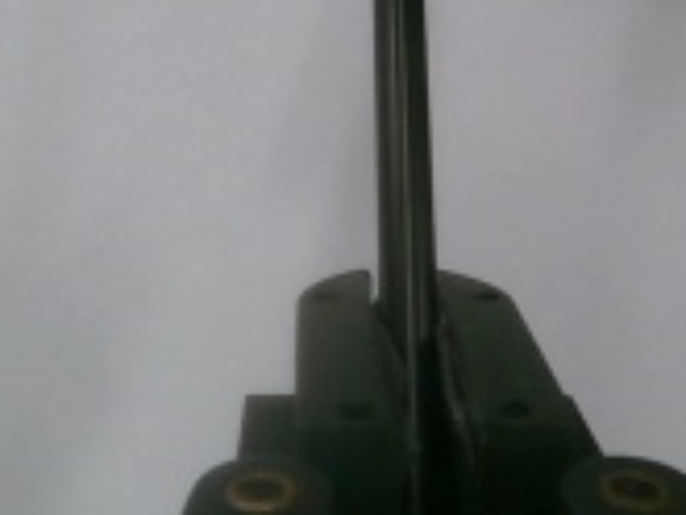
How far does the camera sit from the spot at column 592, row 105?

22.8 cm

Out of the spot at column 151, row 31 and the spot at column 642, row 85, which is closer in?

The spot at column 151, row 31

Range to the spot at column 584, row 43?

23.7 cm

